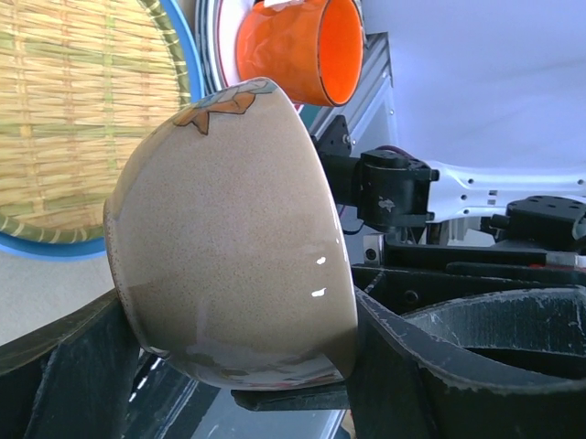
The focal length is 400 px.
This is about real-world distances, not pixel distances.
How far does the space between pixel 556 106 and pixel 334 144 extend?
35.8cm

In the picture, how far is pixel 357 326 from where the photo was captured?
105 mm

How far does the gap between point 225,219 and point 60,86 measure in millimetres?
195

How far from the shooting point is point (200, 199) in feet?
0.316

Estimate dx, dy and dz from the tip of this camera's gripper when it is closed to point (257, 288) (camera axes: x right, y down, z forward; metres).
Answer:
(0.011, -0.009, -0.053)

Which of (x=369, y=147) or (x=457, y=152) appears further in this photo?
(x=457, y=152)

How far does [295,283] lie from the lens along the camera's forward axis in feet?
0.311

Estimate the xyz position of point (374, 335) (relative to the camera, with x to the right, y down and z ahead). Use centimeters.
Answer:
(2.0, 2.9, 10.1)

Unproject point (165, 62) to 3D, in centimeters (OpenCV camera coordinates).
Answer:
(-9.2, -11.2, 27.5)

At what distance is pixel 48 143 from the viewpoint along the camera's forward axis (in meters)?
0.222

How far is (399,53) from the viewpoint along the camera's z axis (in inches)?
26.70

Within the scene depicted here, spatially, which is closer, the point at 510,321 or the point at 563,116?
the point at 510,321

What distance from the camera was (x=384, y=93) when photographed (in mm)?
705

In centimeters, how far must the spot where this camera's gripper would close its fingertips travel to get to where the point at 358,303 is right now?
4.9

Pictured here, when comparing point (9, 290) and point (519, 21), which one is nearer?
point (9, 290)

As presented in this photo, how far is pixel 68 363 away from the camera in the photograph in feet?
0.265

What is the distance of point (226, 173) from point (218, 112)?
0.019 meters

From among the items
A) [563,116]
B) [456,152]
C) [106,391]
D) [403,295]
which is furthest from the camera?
[456,152]

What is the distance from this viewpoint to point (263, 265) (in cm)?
9.4

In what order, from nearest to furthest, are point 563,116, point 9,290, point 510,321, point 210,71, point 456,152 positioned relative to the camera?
point 510,321
point 9,290
point 210,71
point 563,116
point 456,152

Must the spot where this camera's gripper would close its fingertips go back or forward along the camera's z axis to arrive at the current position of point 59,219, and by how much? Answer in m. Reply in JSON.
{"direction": "forward", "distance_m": 0.082}

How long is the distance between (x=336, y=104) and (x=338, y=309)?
26.9cm

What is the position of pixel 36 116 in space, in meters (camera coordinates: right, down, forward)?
(-0.147, -0.059, 0.214)

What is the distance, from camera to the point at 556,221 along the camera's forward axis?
0.854 feet

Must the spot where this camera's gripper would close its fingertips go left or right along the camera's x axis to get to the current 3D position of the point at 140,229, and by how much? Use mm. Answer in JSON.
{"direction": "left", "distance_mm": 20}

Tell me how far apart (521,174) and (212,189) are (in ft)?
1.433

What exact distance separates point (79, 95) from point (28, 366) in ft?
0.702
